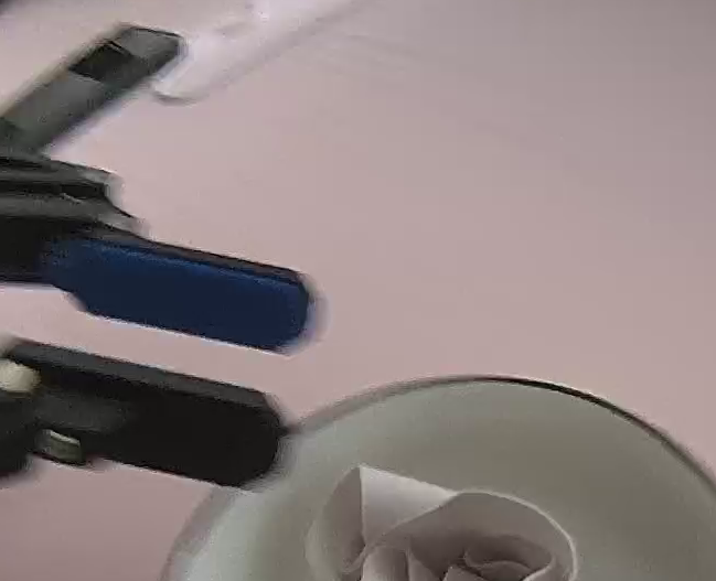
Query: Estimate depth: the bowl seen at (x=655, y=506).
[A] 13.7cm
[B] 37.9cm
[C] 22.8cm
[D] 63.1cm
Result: A
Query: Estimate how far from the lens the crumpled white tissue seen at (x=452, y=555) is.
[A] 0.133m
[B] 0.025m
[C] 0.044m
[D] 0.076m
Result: A
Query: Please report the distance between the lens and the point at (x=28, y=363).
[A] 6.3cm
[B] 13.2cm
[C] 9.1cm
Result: B
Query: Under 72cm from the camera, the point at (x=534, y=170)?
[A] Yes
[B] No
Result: A
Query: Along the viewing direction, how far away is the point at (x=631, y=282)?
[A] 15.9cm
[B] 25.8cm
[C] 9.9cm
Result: B
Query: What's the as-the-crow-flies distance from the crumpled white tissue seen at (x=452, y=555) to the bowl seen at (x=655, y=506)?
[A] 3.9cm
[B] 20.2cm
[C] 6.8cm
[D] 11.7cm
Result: A
